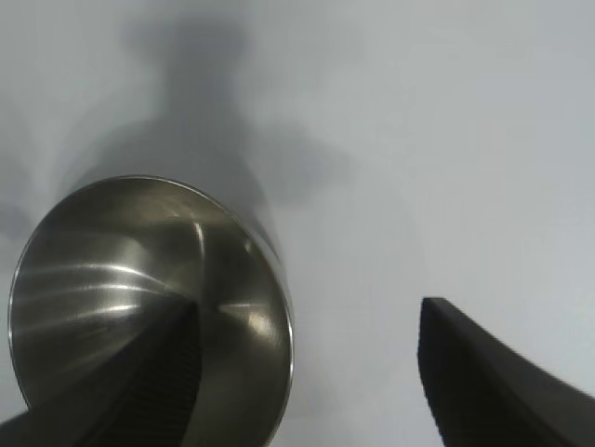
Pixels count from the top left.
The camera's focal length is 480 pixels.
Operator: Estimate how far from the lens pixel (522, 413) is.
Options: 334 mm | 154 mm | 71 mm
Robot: 71 mm
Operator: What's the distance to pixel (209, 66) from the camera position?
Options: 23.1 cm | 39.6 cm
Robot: 39.6 cm
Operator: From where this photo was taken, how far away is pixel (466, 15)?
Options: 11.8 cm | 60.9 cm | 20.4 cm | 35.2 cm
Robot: 35.2 cm
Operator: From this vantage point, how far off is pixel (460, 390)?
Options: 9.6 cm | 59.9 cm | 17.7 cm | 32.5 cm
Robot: 9.6 cm
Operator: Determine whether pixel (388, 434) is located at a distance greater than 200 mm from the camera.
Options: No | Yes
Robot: Yes
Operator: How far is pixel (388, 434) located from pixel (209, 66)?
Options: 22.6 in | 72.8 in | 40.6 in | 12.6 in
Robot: 12.6 in
